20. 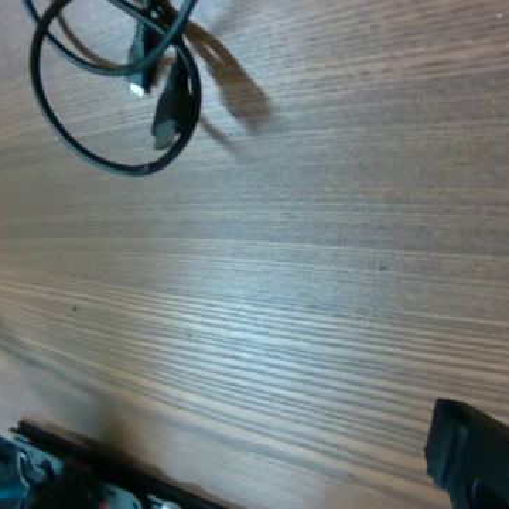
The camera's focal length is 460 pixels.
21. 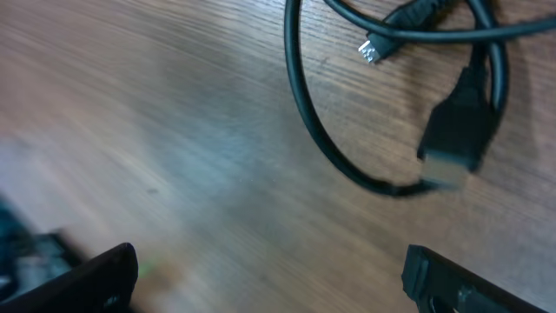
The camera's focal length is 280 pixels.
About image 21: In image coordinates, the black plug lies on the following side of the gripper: right.
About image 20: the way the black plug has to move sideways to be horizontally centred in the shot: right.
